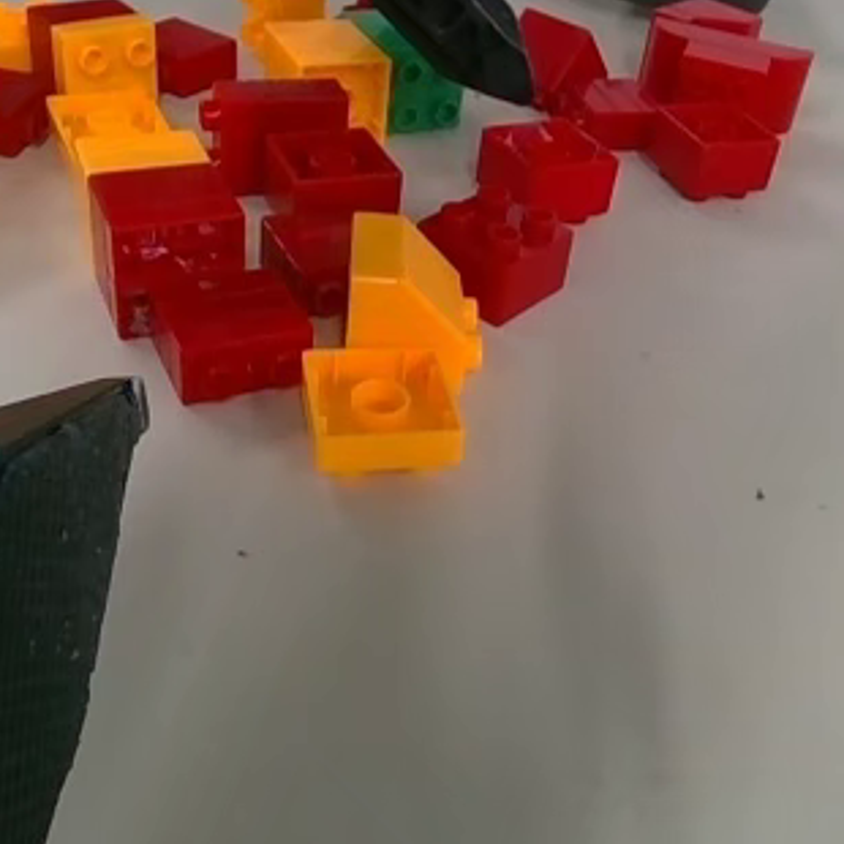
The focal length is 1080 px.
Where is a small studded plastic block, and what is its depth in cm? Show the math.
Position in the image: (382, 412)
Edges: (309, 415), (456, 404)
Apparent size = sqrt((456 - 309)^2 + (415 - 404)^2) = 147 px
Physical size ≈ 3.1 cm
Distance = focal length * physical size / apparent size = 1080 * 3.1 / 147 = 22.8 cm
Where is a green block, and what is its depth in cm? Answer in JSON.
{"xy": [423, 99], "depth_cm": 36.3}
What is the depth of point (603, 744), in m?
0.180
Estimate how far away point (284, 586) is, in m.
0.201
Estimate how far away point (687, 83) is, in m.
0.389
